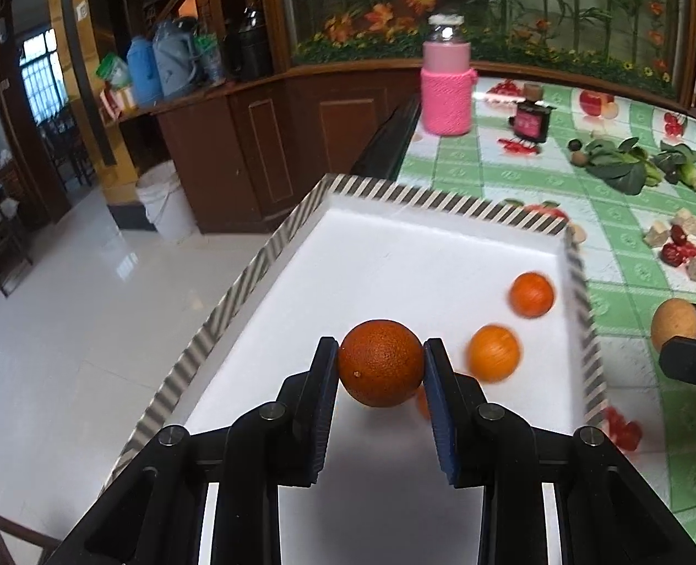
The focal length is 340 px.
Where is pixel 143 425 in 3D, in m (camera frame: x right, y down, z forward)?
(-0.106, 0.074, 0.141)

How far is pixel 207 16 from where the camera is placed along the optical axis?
1.07 m

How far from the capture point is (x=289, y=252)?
264mm

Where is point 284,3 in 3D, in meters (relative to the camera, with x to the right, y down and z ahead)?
(-0.288, -1.108, 1.001)

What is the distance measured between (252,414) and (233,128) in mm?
1403

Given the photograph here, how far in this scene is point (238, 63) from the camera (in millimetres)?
1131

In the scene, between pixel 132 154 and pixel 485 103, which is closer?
pixel 485 103

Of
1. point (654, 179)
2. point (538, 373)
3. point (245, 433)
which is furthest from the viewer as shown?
point (654, 179)

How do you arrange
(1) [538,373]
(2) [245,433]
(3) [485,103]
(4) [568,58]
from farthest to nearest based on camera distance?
1. (4) [568,58]
2. (3) [485,103]
3. (1) [538,373]
4. (2) [245,433]

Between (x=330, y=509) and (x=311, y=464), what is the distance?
0.10 m

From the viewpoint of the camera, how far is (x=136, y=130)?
148.3 centimetres

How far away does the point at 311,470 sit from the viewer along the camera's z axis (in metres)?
0.07

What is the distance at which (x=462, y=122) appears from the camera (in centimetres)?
44.7

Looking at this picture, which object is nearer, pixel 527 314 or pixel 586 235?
pixel 527 314

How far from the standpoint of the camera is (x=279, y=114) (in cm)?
130.2

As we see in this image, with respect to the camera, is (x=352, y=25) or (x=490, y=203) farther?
(x=352, y=25)

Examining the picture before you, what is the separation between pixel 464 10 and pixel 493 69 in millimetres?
277

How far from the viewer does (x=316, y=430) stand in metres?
0.08

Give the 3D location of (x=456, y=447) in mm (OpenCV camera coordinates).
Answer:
(25, 39, 70)

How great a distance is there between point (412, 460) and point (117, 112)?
1920mm

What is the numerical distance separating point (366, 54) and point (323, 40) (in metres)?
0.20

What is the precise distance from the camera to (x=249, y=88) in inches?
45.67

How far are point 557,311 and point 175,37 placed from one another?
1541mm
